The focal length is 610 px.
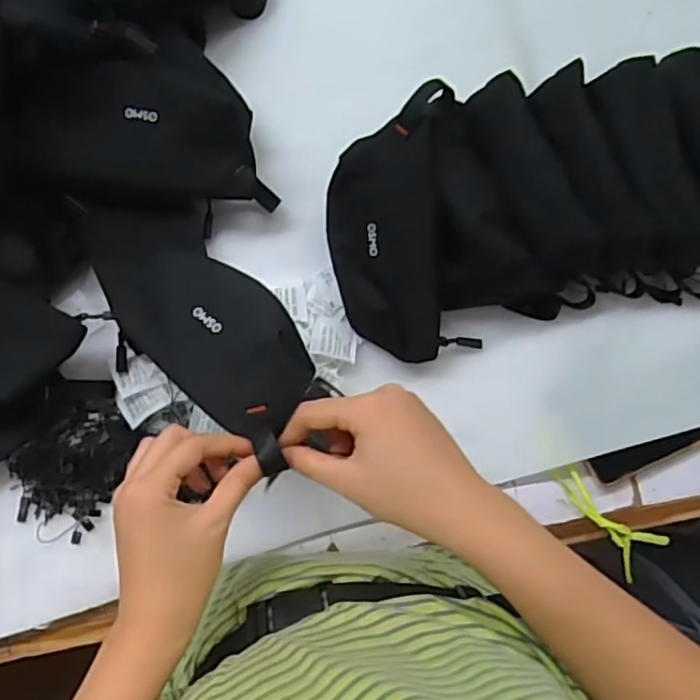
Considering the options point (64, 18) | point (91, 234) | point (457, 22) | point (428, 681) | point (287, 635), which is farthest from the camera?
point (457, 22)

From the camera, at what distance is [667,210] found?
0.464m

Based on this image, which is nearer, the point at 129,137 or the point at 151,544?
the point at 151,544

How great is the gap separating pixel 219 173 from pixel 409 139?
0.166 metres

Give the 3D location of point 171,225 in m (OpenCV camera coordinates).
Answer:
(-0.161, -0.112, 0.551)

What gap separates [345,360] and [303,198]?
158 mm

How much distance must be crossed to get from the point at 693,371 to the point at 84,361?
0.526m

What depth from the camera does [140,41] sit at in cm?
48.7

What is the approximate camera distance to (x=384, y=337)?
0.525 meters

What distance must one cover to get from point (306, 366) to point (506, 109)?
273mm

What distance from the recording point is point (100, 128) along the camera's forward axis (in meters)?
0.508

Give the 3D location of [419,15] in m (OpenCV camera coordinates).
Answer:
(0.069, -0.331, 0.606)

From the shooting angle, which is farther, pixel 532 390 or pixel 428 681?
pixel 532 390

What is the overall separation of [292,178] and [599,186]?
0.267 meters

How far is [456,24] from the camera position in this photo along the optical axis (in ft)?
1.959

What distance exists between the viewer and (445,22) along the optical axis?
23.60 inches

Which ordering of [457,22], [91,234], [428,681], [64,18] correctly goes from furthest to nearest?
1. [457,22]
2. [91,234]
3. [64,18]
4. [428,681]

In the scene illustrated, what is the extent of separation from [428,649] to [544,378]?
29.5cm

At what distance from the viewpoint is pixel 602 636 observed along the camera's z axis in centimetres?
32.4

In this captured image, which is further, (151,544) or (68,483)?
(68,483)

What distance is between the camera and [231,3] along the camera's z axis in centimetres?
58.4

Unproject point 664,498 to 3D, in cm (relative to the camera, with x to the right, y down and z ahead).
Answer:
(27.2, 12.8, 52.9)

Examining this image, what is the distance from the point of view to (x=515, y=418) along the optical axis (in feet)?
1.755
